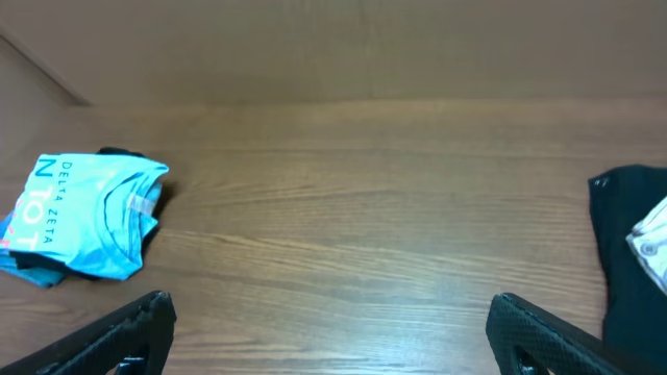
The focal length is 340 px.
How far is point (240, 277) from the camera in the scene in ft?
1.840

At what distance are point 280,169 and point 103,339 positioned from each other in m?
0.630

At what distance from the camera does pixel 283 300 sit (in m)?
0.524

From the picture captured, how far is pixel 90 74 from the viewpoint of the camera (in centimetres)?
87.3

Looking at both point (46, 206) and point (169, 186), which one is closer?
point (46, 206)

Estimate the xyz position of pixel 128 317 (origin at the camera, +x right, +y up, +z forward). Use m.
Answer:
(-0.045, -0.029, 0.075)

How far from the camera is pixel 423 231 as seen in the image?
1.809 ft

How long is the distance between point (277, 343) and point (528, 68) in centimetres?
66.0

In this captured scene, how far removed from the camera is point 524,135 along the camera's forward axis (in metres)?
0.631

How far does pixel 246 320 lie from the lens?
1.688 feet

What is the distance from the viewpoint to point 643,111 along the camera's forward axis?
0.615m

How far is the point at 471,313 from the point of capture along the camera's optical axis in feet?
1.523

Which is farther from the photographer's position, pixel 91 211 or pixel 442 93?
pixel 442 93

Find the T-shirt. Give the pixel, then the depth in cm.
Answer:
[84, 213], 56.9 cm

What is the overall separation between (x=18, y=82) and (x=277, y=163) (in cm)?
77.7

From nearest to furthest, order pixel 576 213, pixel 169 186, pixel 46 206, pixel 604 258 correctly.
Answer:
pixel 604 258 < pixel 576 213 < pixel 46 206 < pixel 169 186

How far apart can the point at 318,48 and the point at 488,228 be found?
18.60 inches

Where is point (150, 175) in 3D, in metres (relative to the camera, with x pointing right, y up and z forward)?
(-0.338, 0.020, 0.633)

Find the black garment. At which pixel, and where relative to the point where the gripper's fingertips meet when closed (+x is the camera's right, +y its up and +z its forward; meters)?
[626, 251], offset (0.407, -0.055, 0.365)
